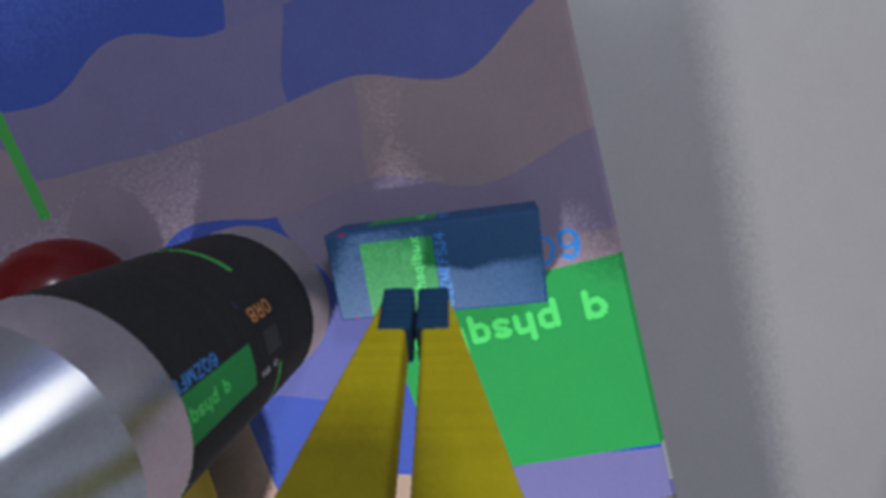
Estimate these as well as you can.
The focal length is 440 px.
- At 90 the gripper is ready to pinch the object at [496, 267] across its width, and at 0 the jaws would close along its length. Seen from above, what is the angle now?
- 7 degrees
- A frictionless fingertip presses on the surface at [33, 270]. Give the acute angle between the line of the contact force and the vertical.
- 49 degrees
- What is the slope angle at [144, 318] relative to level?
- 90 degrees
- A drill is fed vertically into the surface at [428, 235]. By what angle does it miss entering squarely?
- 0 degrees
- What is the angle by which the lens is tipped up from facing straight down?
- 16 degrees
